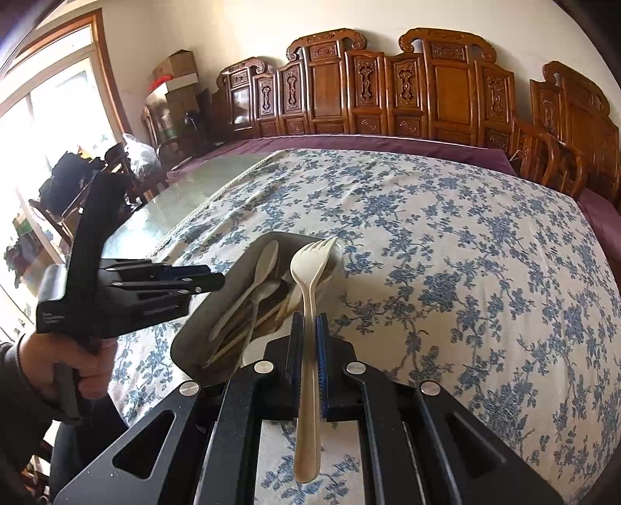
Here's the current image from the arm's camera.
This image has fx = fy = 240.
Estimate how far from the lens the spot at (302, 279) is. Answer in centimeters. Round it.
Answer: 14 centimeters
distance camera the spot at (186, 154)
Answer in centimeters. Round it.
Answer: 153 centimeters
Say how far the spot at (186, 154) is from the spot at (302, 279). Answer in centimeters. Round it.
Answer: 187 centimeters
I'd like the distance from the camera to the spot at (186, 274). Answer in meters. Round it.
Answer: 0.22 meters
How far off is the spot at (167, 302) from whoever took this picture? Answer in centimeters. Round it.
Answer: 14 centimeters
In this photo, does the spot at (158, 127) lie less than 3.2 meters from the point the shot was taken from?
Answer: Yes
